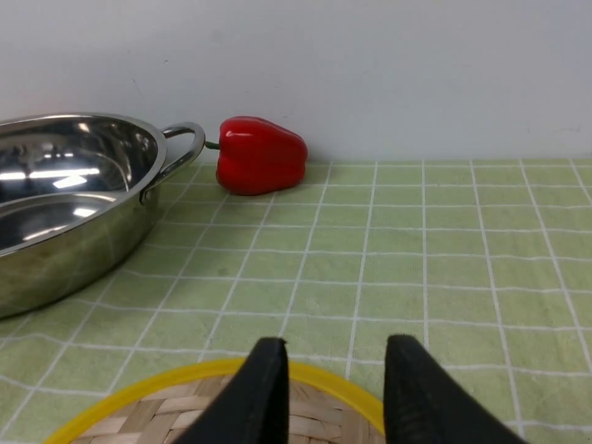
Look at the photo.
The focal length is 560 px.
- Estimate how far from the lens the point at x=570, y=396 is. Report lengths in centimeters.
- 29.1 centimeters.
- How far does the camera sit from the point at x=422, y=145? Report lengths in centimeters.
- 55.5 centimeters.
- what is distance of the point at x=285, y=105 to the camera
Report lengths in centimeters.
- 55.7 centimeters.
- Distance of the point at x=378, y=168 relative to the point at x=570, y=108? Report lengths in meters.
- 0.182 meters.
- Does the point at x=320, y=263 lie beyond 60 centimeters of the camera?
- No.
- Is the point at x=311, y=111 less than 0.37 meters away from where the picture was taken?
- No.
